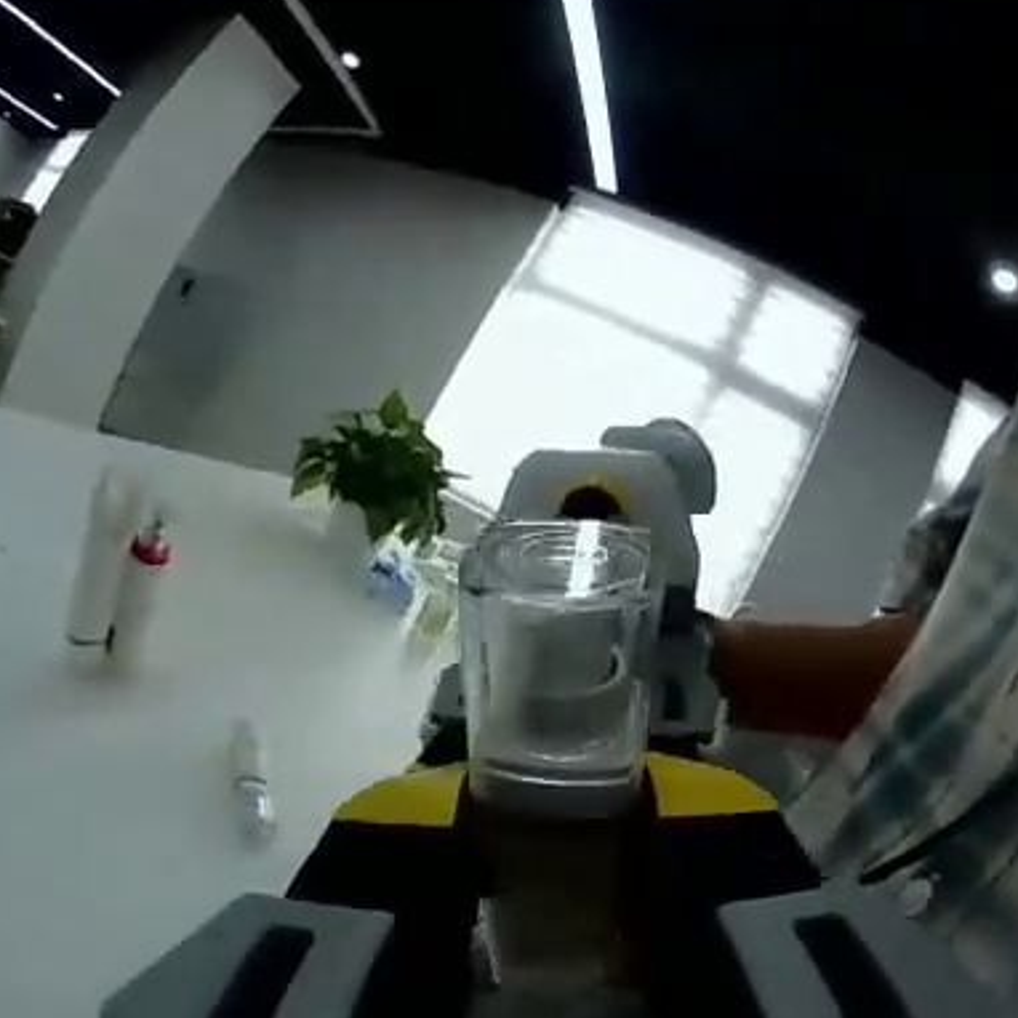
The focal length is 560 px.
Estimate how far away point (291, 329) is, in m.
2.836
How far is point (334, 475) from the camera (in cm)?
117.9
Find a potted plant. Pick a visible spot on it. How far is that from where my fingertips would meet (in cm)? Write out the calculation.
Where the fingertips would meet: pixel (536, 723), depth ~ 12.4 cm
Potted plant: pixel (377, 465), depth ~ 116.9 cm
Ahead = object depth - fingertip depth = 116.9 - 12.4 = 104.5 cm
Right of the fingertips ~ -36.4 cm
Down from the fingertips ~ -14.0 cm
Total distance = sqrt(ahead**2 + right**2 + down**2) = sqrt(104.5**2 + (-36.4)**2 + (-14.0)**2) = 111.5 cm
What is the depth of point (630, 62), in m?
1.851
